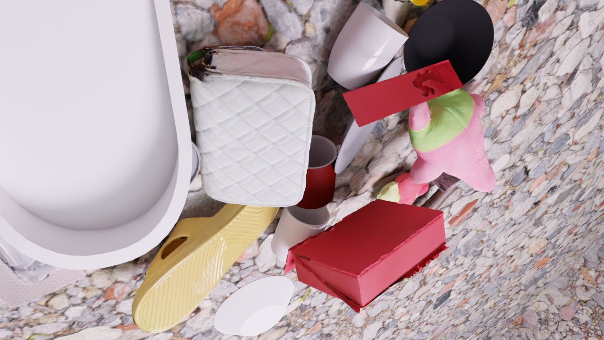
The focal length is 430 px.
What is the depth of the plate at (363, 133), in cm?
59.7
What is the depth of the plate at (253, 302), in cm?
85.6
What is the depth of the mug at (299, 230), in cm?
72.3
